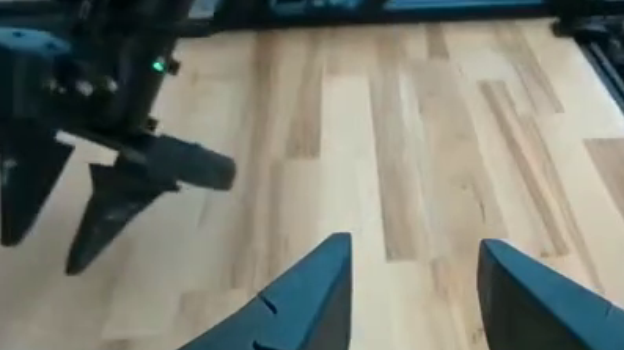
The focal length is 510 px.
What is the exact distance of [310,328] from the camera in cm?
6.6

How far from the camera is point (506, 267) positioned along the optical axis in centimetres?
8.3

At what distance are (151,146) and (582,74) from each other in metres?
0.408

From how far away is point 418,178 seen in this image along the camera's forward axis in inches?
15.65

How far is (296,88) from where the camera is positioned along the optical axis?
0.501 meters

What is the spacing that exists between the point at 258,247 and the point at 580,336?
0.314 meters

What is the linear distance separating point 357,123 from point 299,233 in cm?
13.1

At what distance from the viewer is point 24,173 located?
0.333m

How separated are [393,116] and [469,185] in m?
0.105

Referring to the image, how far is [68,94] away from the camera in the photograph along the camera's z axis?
0.900 ft

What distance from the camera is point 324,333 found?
7.4 cm

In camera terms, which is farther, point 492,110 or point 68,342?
point 492,110

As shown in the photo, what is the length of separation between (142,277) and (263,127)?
0.168 metres

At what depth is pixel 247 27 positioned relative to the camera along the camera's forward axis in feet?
1.939

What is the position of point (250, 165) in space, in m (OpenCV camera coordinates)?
(-0.049, -0.008, 0.426)

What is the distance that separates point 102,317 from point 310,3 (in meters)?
0.397

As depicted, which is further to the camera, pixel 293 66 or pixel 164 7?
pixel 293 66

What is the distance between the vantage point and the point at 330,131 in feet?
1.471

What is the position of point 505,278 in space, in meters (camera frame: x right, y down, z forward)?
(0.032, 0.017, 0.082)

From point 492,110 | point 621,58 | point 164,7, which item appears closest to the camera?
point 164,7

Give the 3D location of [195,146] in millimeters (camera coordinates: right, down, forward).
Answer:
(-64, -16, 296)

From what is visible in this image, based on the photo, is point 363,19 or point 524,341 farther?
point 363,19

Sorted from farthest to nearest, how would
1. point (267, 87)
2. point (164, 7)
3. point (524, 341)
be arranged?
point (267, 87) → point (164, 7) → point (524, 341)
